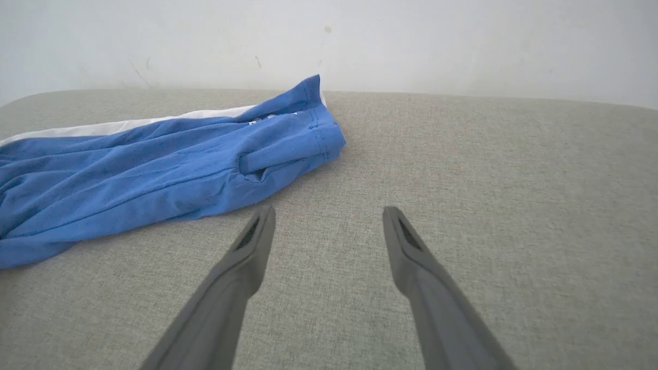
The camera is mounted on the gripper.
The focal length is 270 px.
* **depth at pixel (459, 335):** 58 mm
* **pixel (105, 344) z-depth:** 147 mm
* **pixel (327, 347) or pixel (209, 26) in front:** Pixel (327, 347)
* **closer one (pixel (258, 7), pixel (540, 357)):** Pixel (540, 357)
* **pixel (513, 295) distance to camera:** 147 mm
